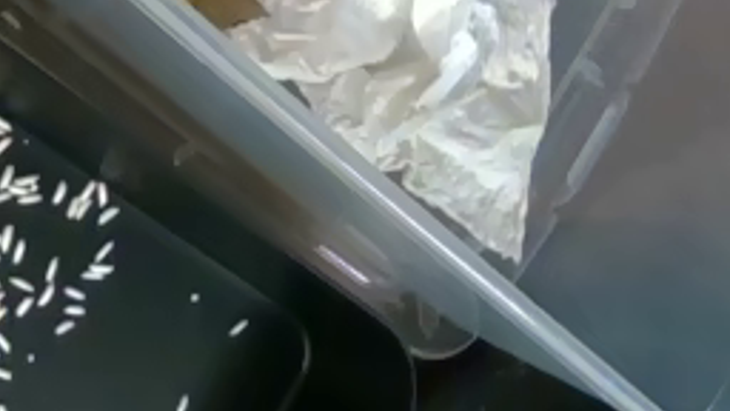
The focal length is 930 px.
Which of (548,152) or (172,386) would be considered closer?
(172,386)

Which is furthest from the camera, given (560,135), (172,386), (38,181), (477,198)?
(560,135)

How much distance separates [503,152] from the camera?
0.305m

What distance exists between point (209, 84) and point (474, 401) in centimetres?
20.1

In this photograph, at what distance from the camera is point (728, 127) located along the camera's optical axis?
0.980 feet

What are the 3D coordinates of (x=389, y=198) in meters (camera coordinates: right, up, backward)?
(0.004, 0.001, -0.176)

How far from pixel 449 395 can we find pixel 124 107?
0.151m

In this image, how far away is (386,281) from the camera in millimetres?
286

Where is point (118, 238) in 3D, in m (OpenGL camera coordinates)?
(-0.068, -0.009, -0.250)

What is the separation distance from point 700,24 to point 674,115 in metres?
0.035

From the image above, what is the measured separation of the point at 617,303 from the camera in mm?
293

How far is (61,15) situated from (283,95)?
8.8 cm

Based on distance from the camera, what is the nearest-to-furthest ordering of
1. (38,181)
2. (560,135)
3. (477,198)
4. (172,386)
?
(38,181)
(172,386)
(477,198)
(560,135)

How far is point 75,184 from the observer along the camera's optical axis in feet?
0.791

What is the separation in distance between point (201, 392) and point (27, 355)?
0.055 m

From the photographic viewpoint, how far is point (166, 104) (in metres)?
0.238

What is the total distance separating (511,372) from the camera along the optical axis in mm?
336

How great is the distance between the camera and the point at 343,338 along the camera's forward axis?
0.276 meters

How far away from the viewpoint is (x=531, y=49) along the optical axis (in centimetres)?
30.9

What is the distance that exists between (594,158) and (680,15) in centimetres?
5.8

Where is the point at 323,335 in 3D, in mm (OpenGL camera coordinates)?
(-14, -39, -283)

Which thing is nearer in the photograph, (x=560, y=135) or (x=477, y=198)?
(x=477, y=198)

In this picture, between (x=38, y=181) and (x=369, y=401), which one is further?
(x=369, y=401)
